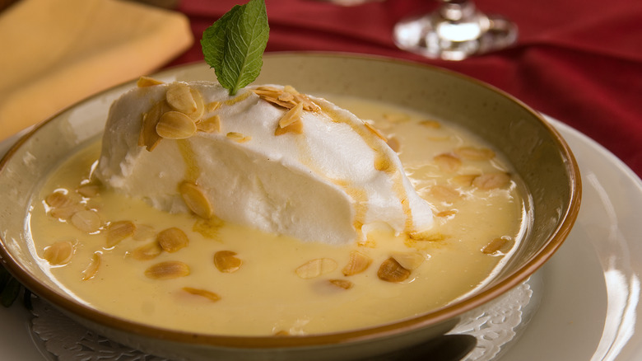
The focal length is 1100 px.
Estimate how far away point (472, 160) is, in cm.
42.1
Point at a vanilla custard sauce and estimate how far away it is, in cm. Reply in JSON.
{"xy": [279, 258], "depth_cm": 36.0}
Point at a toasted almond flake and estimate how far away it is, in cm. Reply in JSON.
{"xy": [151, 126], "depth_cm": 37.9}
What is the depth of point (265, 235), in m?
0.372
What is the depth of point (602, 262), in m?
0.366
